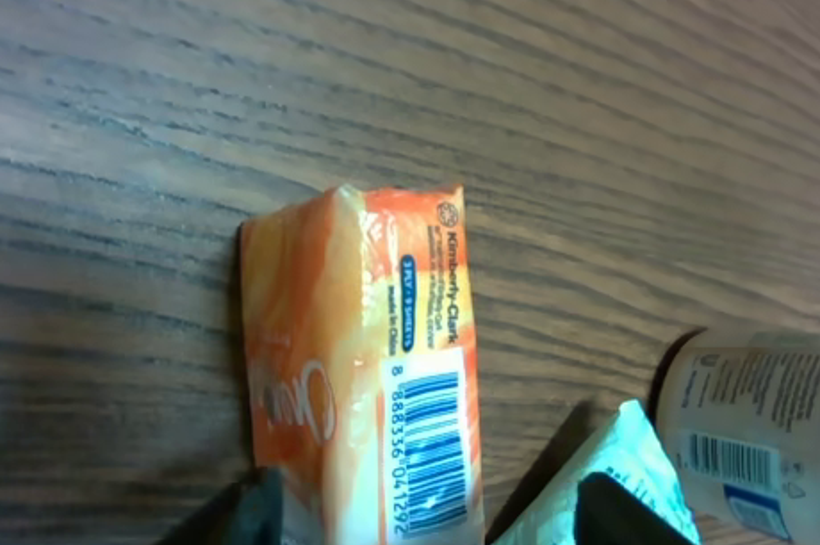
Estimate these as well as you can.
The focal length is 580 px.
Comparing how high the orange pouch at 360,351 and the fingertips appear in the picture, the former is higher.
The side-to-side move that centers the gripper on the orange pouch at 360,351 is 1 centimeter left.
